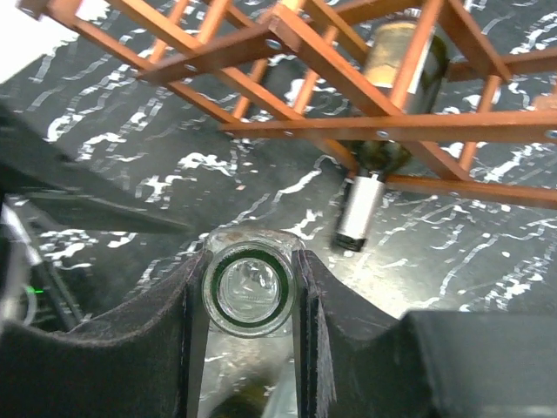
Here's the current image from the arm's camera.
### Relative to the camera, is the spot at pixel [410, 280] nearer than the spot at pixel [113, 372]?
nope

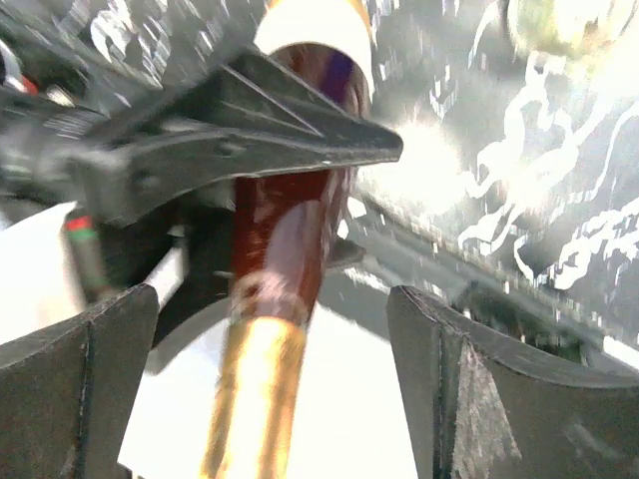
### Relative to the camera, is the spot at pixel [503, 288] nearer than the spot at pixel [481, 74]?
nope

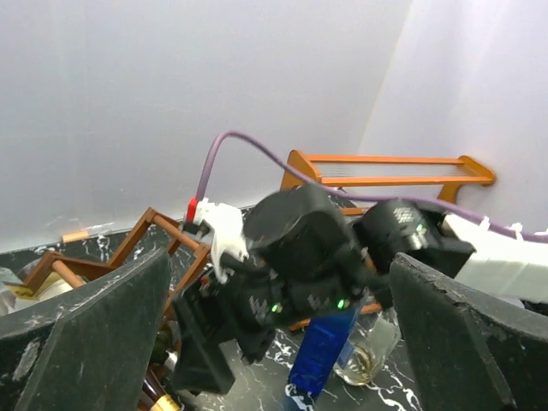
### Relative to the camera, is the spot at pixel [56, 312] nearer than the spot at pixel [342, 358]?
yep

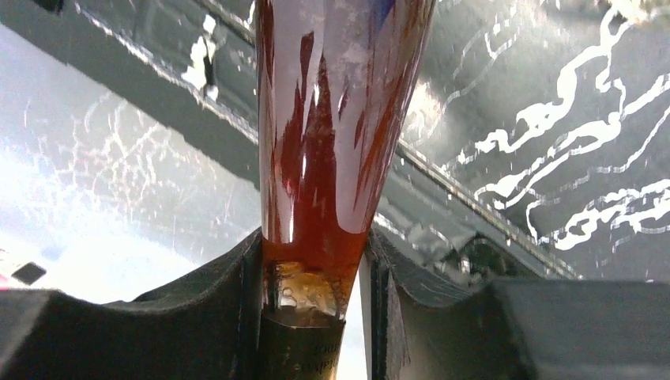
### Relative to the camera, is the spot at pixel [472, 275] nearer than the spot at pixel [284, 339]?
nope

